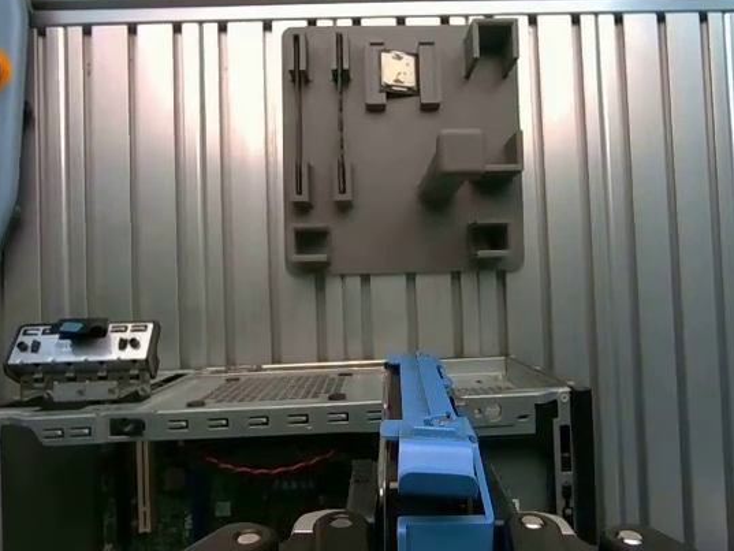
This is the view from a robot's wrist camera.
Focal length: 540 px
1. Estimate how far from the lens pixel [628, 339] is. Give it in mm.
470 millimetres
2. Distance of the grey fixture plate near [406, 144] from the lens? Give it in mm.
470 millimetres
3. How far apart are the grey fixture plate near [406, 144] and pixel [697, 338] in real space, point to point? Give it in mm.
313 millimetres
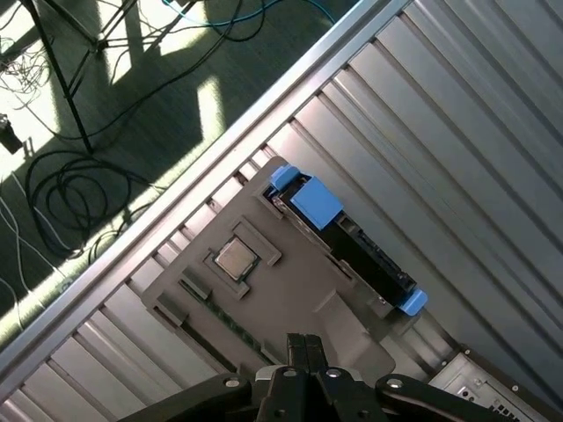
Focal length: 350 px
4. Estimate how far from the lens pixel [534, 175] is. Give it in mm.
376 millimetres
5. Distance of pixel [44, 99] from the lens? Give it in mm.
1150 millimetres
6. How far apart are the disk near [365, 255] and the gray holder near [295, 294] in real space, point to point? Give it in mm.
164 millimetres
